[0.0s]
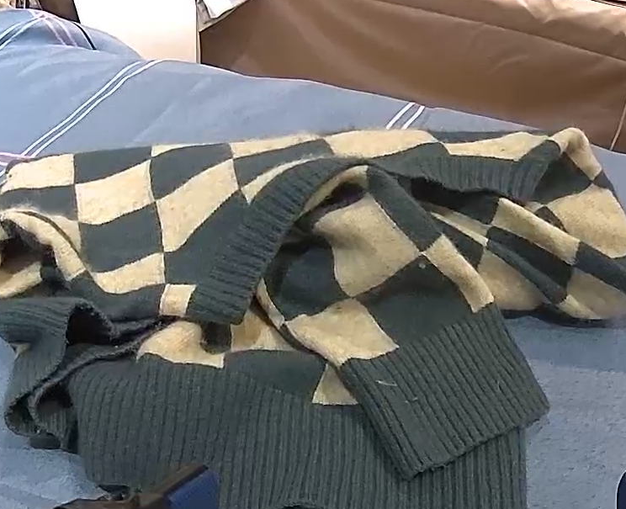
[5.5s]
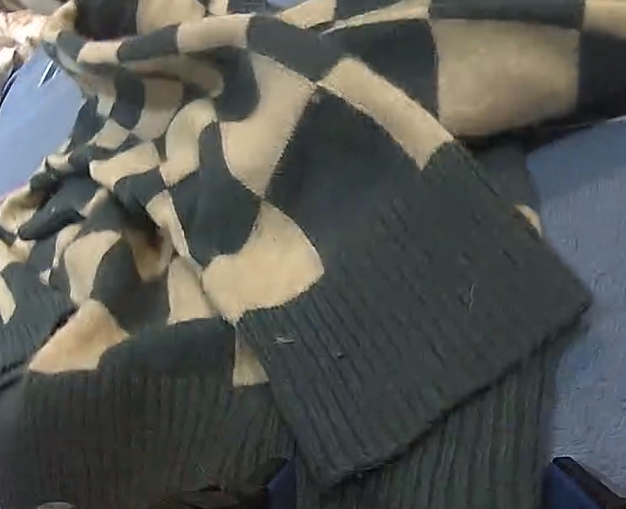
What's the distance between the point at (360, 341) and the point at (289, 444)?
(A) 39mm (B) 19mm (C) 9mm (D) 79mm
A
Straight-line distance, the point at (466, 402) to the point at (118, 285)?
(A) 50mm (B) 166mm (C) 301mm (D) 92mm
B
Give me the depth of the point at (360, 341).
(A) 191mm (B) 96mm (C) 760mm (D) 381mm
A
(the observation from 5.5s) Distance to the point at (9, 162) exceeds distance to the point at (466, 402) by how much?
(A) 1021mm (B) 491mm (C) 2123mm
B
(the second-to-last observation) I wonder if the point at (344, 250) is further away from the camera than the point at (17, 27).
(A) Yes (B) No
B
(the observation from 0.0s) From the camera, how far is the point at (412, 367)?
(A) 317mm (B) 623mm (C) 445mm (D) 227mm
A
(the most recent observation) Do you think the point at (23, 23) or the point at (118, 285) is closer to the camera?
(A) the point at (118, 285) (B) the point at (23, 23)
A
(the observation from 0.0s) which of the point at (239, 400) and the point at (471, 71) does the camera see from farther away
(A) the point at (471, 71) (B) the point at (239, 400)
A
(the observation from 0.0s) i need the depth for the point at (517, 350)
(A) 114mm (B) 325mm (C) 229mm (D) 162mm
B
